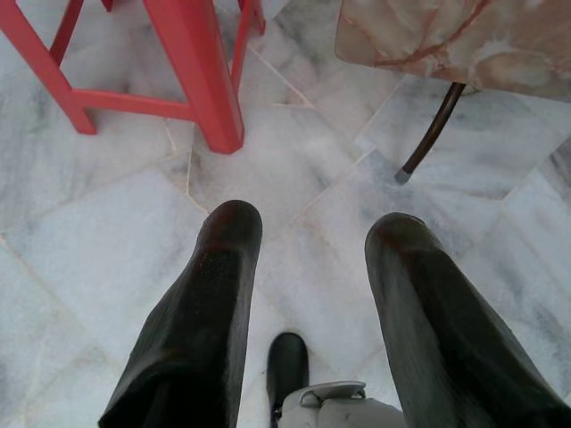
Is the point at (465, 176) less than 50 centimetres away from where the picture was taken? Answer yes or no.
no
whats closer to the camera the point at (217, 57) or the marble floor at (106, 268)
the point at (217, 57)
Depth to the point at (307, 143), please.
approx. 74.1 centimetres
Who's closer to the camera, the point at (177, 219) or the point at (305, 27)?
the point at (177, 219)
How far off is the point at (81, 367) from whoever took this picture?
approx. 61.5 centimetres
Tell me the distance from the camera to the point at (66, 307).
approx. 64.1 centimetres
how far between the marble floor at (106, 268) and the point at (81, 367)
approx. 17.0 centimetres
